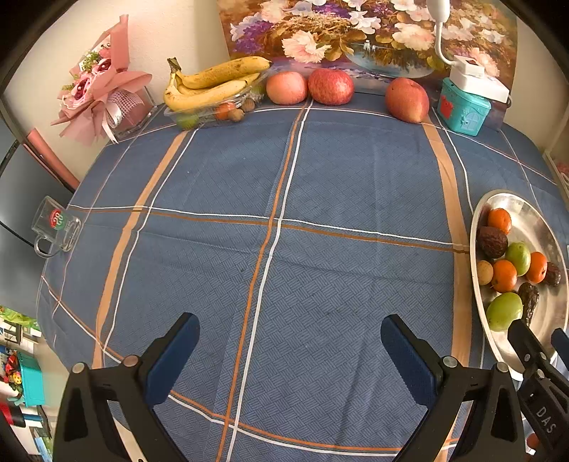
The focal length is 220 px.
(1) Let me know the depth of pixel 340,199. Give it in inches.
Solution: 9.0 inches
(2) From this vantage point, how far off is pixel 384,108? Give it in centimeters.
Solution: 29.1 centimeters
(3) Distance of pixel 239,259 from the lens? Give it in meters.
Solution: 0.218 meters
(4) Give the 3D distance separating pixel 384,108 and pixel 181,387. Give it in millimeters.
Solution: 484 millimeters
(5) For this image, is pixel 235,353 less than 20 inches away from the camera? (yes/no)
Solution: Yes
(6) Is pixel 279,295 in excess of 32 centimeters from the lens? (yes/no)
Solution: No
